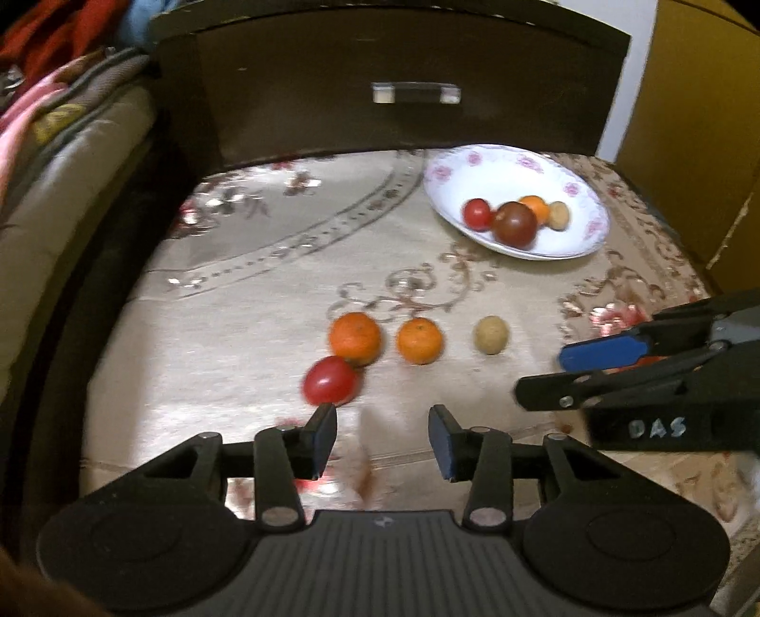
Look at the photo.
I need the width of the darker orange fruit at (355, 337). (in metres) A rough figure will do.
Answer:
around 0.03 m
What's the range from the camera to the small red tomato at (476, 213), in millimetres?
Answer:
around 282 mm
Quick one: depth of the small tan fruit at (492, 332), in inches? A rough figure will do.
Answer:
around 9 in
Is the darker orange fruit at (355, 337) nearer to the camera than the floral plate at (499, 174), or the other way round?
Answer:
the darker orange fruit
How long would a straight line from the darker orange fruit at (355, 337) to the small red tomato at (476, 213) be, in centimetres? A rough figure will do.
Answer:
around 16 cm
